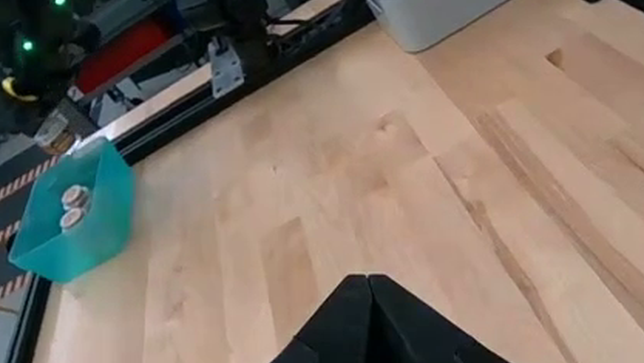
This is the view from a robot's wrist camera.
What's the z-distance of pixel [451, 326] from the camera?
[A] 3.6 cm [B] 7.7 cm [C] 35.0 cm [D] 16.4 cm
B
Along the viewing direction, how far away is pixel [476, 132]?
[A] 46.3 cm [B] 15.8 cm [C] 79.1 cm [D] 27.1 cm
A
whats closer to the camera pixel [408, 345] or pixel [164, 335]
[A] pixel [408, 345] [B] pixel [164, 335]
A
Let me know the depth of pixel [365, 153].
[A] 303.1 cm [B] 168.1 cm [C] 51.7 cm [D] 93.2 cm
C
From this vantage point, how far off is pixel [457, 111]?
[A] 49.3 cm [B] 79.3 cm
A
How far into the scene is pixel [56, 339], counting from the camera?
[A] 54.9 cm [B] 80.3 cm [C] 117.5 cm [D] 37.5 cm
A
